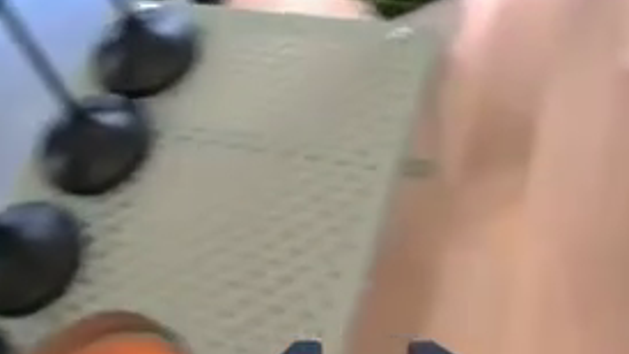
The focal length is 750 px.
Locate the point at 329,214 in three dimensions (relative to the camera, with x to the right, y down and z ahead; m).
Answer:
(0.007, 0.020, 0.379)

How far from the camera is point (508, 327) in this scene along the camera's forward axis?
1.543 feet

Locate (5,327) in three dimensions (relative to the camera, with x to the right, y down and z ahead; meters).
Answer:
(-0.161, 0.079, 0.377)

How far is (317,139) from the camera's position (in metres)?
0.409

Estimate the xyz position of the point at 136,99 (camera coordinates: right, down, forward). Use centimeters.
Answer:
(-10.8, -4.6, 45.2)

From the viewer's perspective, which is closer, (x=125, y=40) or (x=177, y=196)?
(x=177, y=196)

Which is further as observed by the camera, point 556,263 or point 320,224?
point 556,263

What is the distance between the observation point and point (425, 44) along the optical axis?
43.3 centimetres

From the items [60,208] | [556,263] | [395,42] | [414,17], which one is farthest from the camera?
[414,17]

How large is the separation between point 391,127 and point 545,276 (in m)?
0.164

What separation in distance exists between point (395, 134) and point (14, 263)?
0.690ft

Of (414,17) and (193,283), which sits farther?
(414,17)

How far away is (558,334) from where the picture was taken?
46.2 centimetres

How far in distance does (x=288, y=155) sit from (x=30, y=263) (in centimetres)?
14.6

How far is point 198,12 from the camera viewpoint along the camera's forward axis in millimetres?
486

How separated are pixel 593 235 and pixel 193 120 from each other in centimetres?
27.2

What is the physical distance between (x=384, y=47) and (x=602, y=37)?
0.240 meters

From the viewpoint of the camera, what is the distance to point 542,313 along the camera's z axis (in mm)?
471

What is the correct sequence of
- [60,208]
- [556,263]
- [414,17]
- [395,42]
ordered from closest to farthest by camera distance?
1. [60,208]
2. [395,42]
3. [556,263]
4. [414,17]

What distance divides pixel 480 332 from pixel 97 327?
0.281 meters

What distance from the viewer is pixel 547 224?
50.7 centimetres

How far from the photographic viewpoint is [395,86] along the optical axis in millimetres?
419

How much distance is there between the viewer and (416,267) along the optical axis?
50.6 cm
